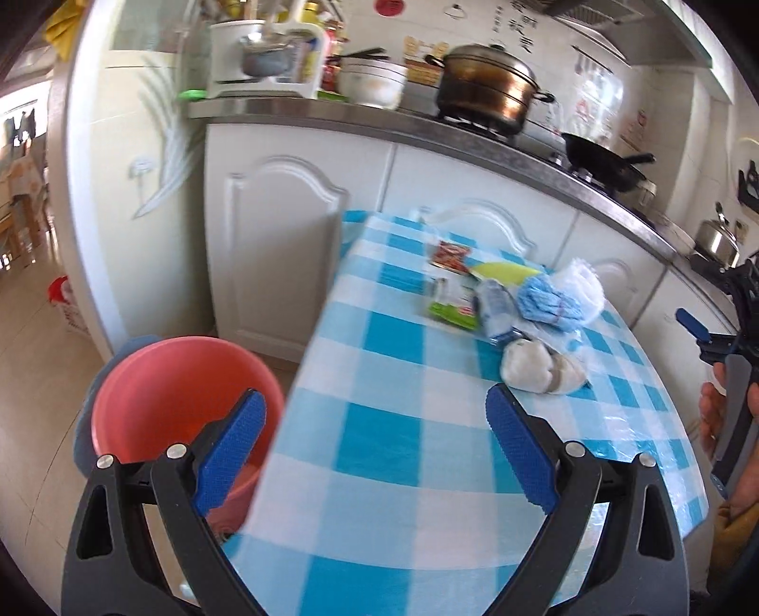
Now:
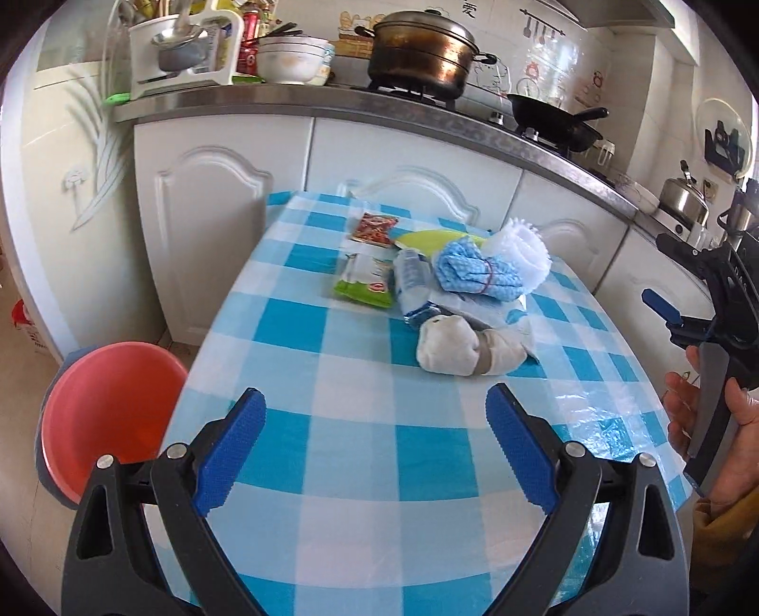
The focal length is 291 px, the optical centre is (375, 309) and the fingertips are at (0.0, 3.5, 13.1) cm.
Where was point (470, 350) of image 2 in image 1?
[546, 371]
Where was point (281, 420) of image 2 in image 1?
[395, 421]
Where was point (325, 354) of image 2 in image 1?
[428, 366]
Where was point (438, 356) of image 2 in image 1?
[522, 374]
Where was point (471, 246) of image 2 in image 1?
[547, 282]
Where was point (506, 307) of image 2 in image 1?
[568, 337]
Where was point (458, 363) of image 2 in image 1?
[536, 381]
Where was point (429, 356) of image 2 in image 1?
[515, 374]
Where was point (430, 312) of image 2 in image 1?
[513, 336]
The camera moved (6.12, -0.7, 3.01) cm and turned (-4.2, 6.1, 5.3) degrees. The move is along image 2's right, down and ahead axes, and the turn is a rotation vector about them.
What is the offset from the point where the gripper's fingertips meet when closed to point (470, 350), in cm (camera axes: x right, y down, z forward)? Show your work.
Match in image 1: (546, 371)
Lens distortion: too large to triangulate
Estimated depth ≈ 22.0 cm
Right of the camera ≈ 7.6 cm
Down from the camera ≈ 3.3 cm
From the fingertips = (right, down, depth) - fingertips = (7.6, 3.3, 22.0) - (0.0, 3.5, 13.1) = (7.6, -0.2, 8.9) cm
Between the fingers? no
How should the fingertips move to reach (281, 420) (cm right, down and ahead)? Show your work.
Match in image 1: (395, 421)
Lens distortion: too large to triangulate
Estimated depth ≈ 17.1 cm
Right of the camera ≈ -6.1 cm
Down from the camera ≈ 7.1 cm
From the fingertips = (right, down, depth) - fingertips = (-6.1, 7.1, 17.1) - (0.0, 3.5, 13.1) = (-6.1, 3.6, 4.0) cm
Between the fingers? no
